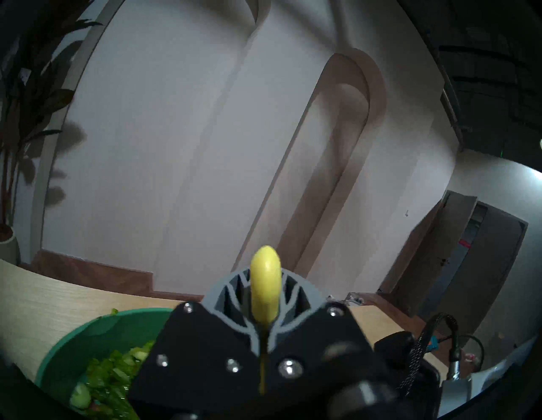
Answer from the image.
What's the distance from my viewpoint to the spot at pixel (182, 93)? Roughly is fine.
The spot at pixel (182, 93) appears at a camera distance of 116cm.

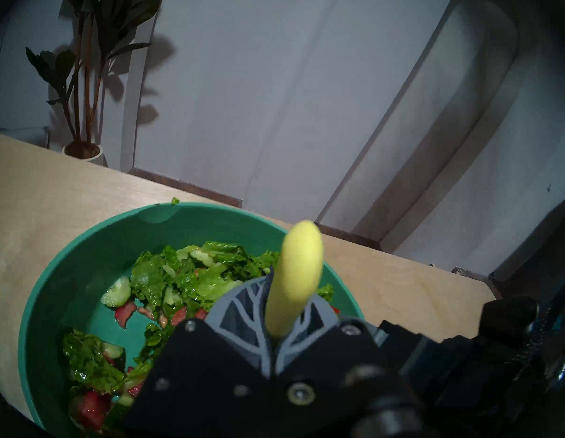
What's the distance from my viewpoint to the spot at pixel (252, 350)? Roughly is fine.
The spot at pixel (252, 350) appears at a camera distance of 7cm.

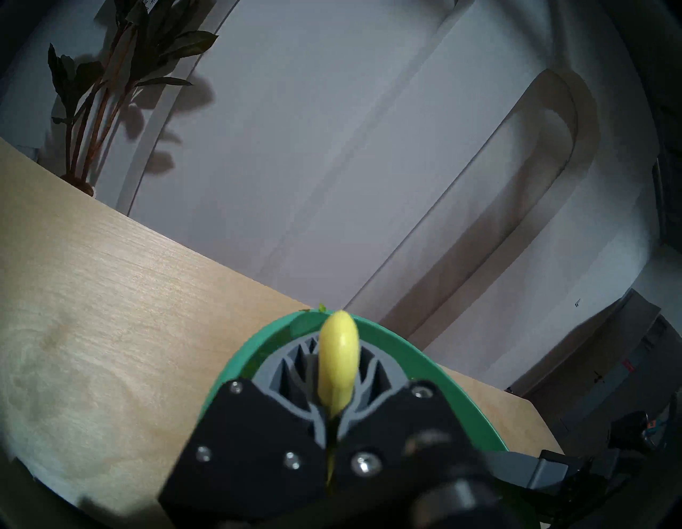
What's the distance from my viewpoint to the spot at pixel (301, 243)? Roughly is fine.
The spot at pixel (301, 243) appears at a camera distance of 133cm.

